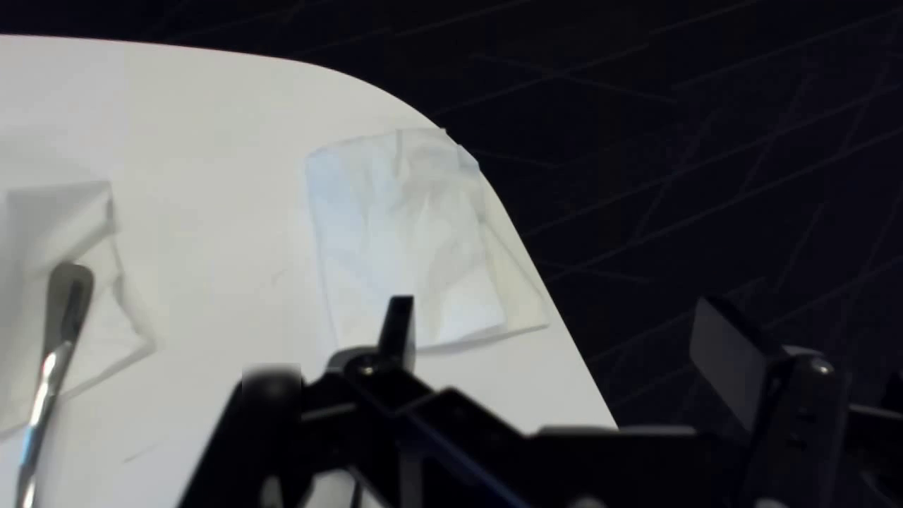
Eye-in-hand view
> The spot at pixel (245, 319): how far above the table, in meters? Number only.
0.000
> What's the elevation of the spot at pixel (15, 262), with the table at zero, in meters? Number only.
0.019
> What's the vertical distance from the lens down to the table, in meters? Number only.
0.280
